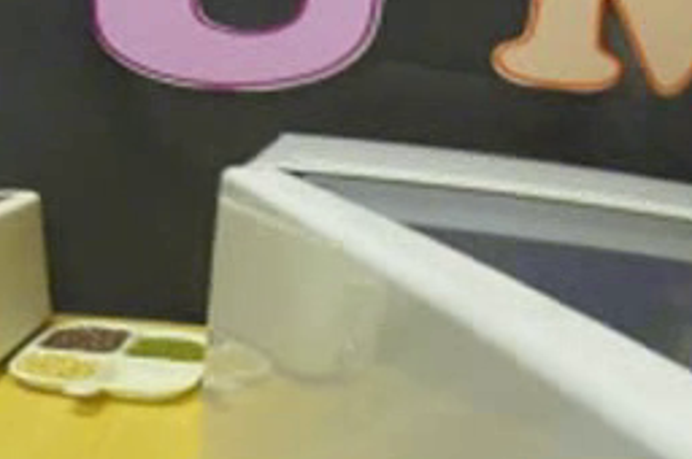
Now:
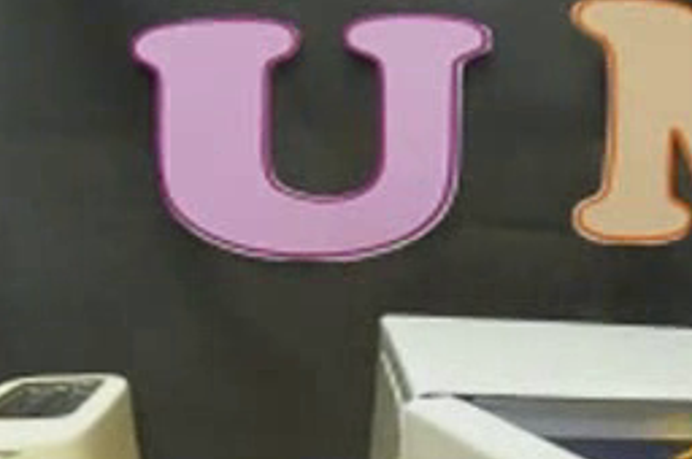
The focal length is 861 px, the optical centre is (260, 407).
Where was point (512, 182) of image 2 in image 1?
[436, 25]
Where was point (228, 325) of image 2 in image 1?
[147, 152]
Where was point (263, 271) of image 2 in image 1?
[182, 99]
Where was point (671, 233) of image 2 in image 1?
[598, 82]
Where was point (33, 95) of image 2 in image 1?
out of view
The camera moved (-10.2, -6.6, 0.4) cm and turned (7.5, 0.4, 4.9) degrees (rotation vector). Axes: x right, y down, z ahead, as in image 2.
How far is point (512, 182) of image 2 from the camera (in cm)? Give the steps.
Match in image 1: (436, 25)
Lens distortion: too large to triangulate
Depth ≈ 71.0 cm
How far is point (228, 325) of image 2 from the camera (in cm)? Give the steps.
Match in image 1: (147, 152)
Lens distortion: too large to triangulate
Depth ≈ 78.1 cm
